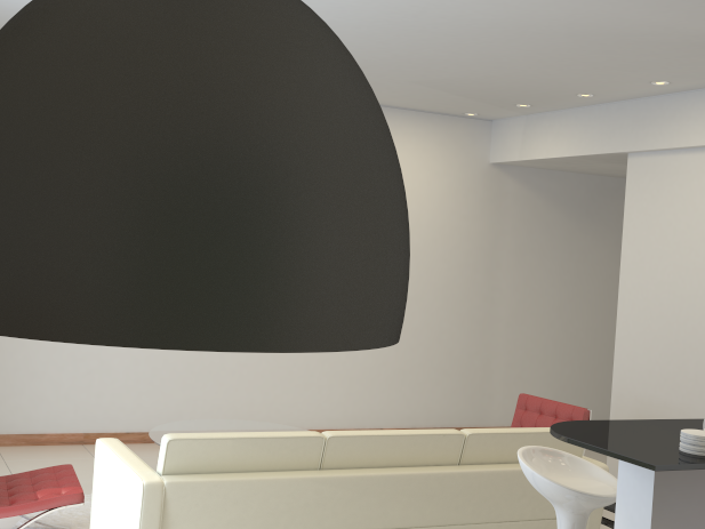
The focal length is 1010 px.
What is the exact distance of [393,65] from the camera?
24.8 ft

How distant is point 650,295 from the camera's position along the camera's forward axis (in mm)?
8185

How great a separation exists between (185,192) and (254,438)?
12.5ft

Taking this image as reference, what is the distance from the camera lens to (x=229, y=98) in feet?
3.28

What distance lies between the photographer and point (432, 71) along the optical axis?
7.68 m

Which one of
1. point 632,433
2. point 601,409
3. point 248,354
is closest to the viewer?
point 632,433

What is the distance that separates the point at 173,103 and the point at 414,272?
8928 mm

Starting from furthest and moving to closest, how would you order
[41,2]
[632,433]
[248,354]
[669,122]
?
[248,354], [669,122], [632,433], [41,2]

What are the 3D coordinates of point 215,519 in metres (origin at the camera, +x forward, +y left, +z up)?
(4.57, 0.62, -1.15)

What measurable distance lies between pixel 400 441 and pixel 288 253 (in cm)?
411

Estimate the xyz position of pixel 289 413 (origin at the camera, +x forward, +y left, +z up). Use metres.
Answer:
(9.36, 0.58, -1.37)

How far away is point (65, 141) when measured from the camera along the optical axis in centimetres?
97

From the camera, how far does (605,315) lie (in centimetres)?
1093

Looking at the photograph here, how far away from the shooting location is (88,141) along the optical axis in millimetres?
967

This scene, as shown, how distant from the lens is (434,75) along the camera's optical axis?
787 centimetres

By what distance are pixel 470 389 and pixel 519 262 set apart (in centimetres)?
139

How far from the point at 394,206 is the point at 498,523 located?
4436mm

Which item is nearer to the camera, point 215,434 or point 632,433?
point 632,433

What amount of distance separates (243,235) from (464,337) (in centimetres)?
930

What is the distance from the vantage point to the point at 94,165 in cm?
96

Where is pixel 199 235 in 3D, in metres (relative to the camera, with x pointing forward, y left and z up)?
(0.96, 0.15, 0.03)

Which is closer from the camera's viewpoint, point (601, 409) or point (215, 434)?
point (215, 434)

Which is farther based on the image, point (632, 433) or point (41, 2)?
point (632, 433)
